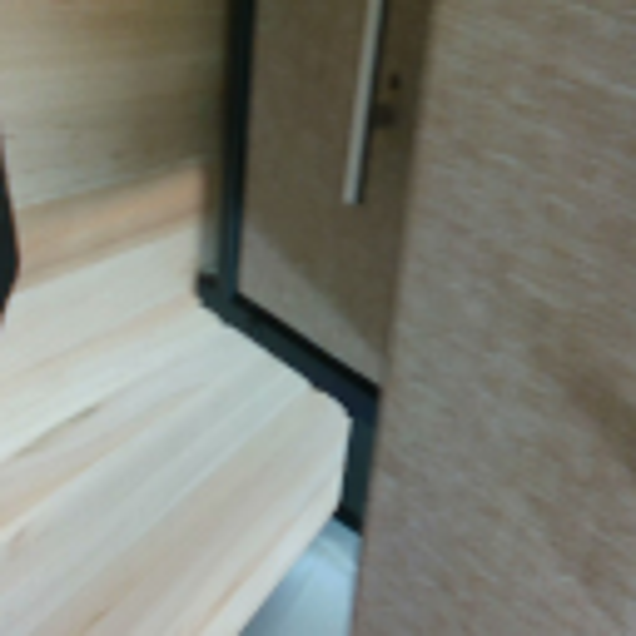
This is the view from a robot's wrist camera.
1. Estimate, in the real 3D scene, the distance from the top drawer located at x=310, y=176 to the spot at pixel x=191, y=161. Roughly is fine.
I get 9 cm.
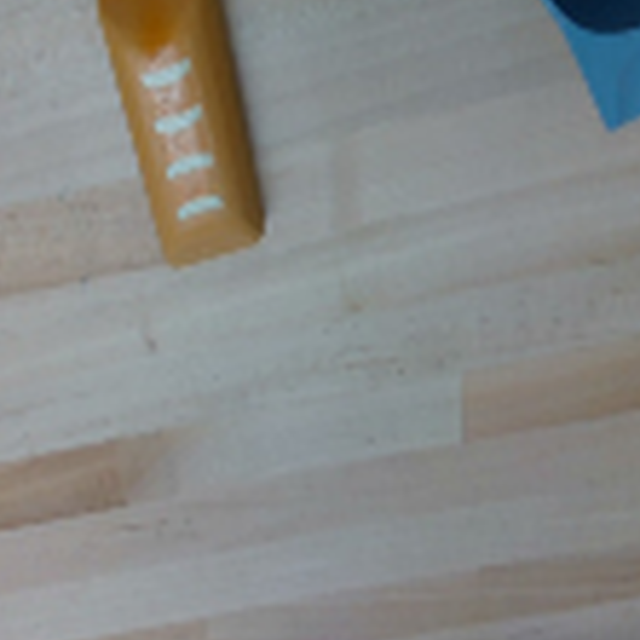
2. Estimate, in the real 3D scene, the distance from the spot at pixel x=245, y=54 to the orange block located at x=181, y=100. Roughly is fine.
I get 4 cm.
